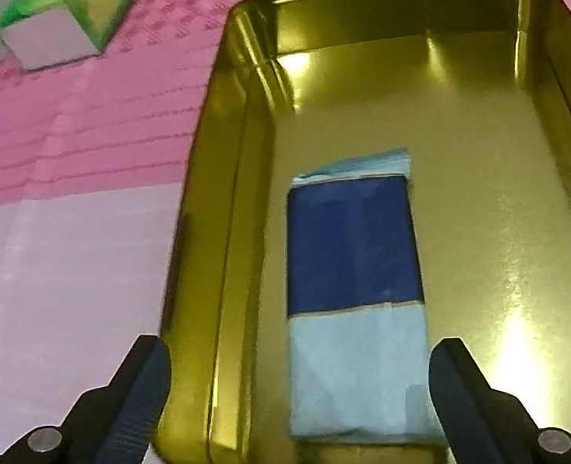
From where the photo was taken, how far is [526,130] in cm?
20.6

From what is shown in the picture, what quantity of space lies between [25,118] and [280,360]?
28.6 centimetres

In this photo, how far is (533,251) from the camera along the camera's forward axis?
17.8 centimetres

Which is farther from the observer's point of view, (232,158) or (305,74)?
(305,74)

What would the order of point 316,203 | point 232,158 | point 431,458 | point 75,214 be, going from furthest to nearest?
point 75,214
point 232,158
point 316,203
point 431,458

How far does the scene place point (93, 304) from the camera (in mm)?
226

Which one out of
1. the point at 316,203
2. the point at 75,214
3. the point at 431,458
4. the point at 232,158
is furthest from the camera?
the point at 75,214

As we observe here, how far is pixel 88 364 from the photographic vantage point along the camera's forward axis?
0.209m

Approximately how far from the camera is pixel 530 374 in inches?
6.14

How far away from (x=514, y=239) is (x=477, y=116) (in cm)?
6.9

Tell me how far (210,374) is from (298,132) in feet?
0.421

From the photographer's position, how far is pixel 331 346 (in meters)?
0.166

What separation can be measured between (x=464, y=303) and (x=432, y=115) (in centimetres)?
9.8

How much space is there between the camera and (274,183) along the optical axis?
0.752 ft

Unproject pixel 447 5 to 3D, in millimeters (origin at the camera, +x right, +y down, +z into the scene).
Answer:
(88, -123, 229)

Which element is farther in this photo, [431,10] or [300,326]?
[431,10]

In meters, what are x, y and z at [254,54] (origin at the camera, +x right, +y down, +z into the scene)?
(-0.018, -0.100, 0.259)

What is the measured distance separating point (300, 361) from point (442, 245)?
3.00 inches

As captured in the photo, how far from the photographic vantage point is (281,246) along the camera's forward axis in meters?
0.212

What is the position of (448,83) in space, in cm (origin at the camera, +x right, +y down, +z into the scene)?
(8.5, -7.7, 23.2)

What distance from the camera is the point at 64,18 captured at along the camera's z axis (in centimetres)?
31.3

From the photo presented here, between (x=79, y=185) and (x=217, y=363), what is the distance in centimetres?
15.4

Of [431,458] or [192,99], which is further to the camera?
[192,99]
